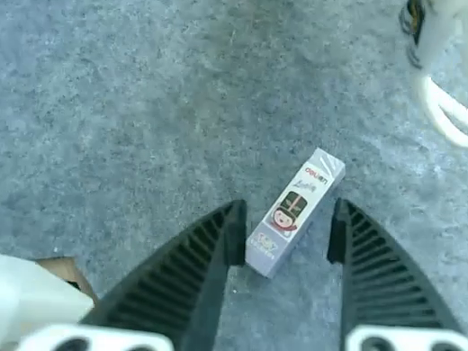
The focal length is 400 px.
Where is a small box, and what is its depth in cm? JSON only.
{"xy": [301, 193], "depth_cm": 17.8}
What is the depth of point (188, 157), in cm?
21.1
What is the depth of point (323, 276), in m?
0.176
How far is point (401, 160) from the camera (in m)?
0.192
